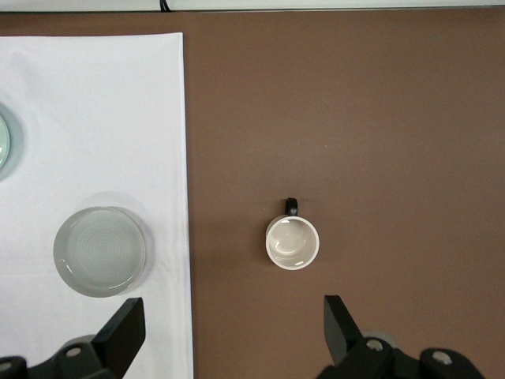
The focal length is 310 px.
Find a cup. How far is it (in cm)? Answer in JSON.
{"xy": [292, 236], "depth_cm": 62.4}
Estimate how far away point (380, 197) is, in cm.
62.5
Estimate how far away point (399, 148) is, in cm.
62.4
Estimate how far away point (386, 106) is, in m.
0.62
